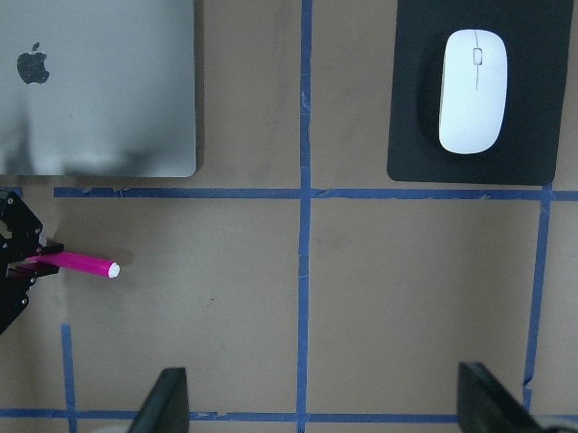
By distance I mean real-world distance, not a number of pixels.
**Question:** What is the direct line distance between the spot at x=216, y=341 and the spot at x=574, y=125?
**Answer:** 16.3 in

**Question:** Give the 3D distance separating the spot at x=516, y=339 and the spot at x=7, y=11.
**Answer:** 23.3 in

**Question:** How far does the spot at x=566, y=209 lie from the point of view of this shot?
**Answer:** 17.4 in

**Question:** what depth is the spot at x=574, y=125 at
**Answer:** 16.8 in

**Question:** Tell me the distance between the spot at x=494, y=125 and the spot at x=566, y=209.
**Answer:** 4.8 in

